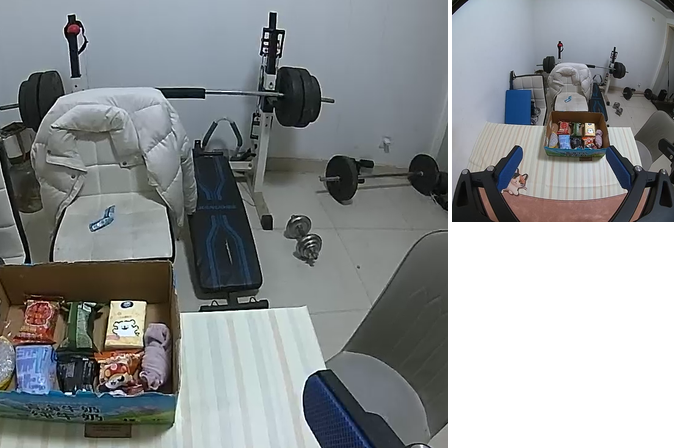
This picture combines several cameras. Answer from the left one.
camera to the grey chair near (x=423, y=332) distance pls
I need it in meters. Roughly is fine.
0.81 meters.
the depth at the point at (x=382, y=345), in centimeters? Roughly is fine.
Roughly 90 centimeters.
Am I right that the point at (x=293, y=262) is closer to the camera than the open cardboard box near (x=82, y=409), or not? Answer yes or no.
No.
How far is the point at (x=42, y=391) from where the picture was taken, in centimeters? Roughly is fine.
46 centimeters from the camera.
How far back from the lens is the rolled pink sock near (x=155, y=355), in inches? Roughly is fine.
21 inches or so.
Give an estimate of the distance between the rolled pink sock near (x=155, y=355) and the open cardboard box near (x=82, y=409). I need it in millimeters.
It's about 140 millimeters.
